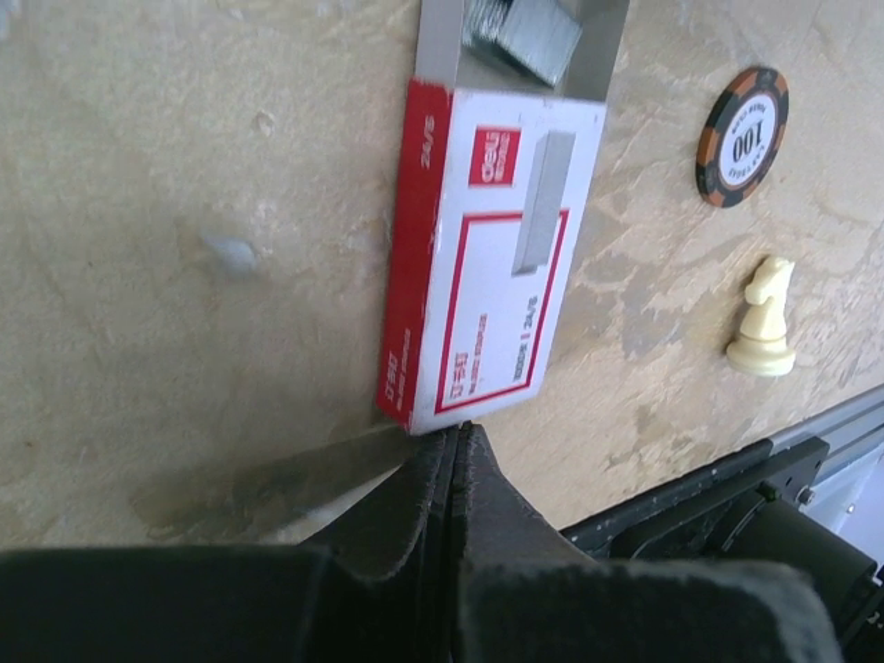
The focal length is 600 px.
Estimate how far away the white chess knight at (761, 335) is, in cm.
21.8
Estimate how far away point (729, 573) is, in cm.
3.4
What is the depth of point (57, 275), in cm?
8.3
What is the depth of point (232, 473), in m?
0.117
